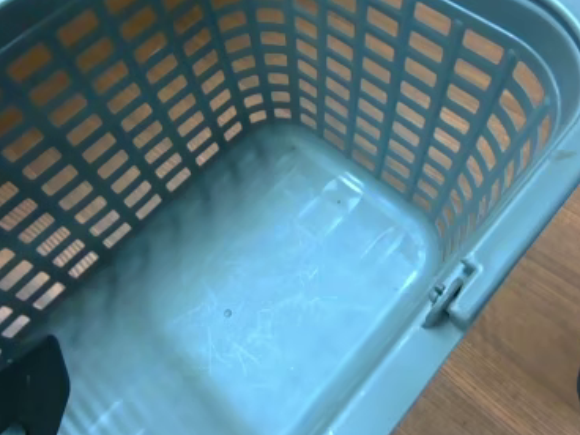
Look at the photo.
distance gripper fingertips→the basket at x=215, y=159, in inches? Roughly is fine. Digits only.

16

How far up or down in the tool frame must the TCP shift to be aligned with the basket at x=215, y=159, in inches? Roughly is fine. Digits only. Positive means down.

5

